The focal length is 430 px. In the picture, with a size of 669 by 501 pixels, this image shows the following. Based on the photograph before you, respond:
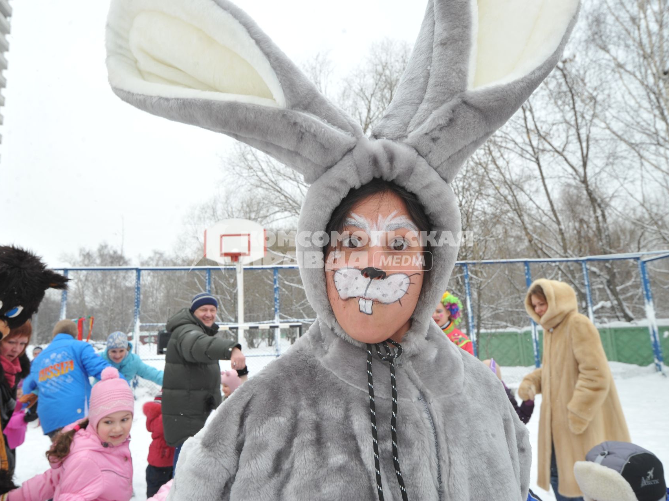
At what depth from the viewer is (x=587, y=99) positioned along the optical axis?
12.9 m

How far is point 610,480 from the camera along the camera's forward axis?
73.3 inches

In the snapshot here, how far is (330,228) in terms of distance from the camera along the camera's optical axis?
3.82 feet

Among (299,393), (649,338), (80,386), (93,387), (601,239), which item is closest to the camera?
(299,393)

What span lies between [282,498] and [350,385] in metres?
0.29

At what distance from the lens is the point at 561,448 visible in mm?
2930

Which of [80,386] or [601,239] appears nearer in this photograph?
[80,386]

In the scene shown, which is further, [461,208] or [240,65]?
[461,208]

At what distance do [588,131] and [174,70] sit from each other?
14.7 meters

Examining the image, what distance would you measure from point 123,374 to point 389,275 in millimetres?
4810

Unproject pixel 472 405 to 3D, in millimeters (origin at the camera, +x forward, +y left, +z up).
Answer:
(1165, -367, -413)

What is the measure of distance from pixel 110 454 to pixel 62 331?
7.43 ft

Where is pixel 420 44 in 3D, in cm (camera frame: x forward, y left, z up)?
(135, -26, 64)

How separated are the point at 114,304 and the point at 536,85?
10.5m

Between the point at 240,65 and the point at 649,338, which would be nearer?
the point at 240,65

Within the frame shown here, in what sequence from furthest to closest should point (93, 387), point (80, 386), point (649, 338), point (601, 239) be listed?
1. point (601, 239)
2. point (649, 338)
3. point (80, 386)
4. point (93, 387)

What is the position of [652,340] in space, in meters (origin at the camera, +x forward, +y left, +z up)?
(7.94, -5.69, -1.61)

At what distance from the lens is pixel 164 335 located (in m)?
4.91

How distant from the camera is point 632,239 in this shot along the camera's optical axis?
15.5 meters

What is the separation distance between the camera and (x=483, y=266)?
9.06m

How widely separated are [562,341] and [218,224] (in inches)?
375

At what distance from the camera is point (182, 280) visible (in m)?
10.3

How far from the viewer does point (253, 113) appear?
1.04 m
